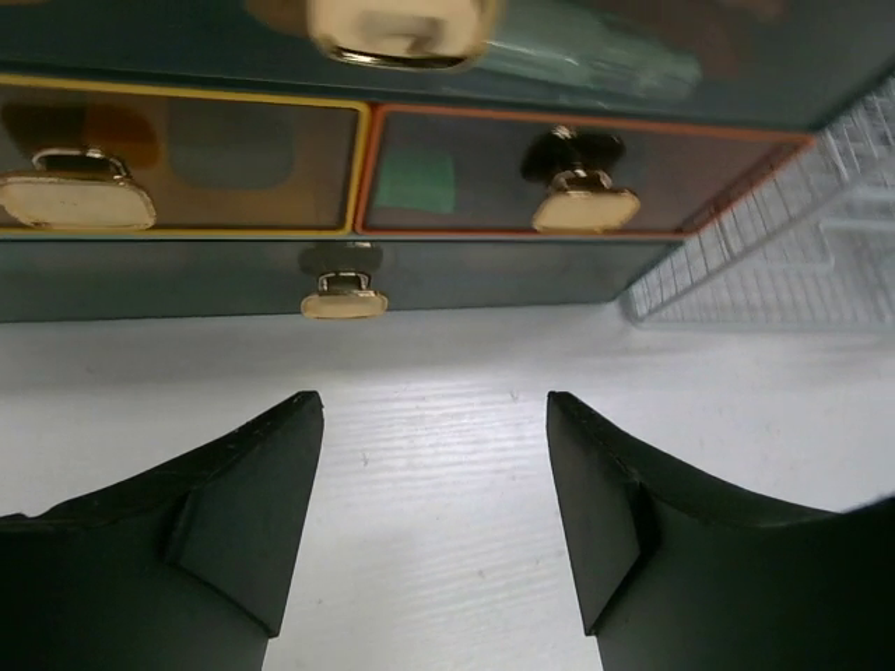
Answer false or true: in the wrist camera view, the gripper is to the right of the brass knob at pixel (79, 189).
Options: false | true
true
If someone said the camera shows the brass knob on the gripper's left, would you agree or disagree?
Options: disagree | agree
agree
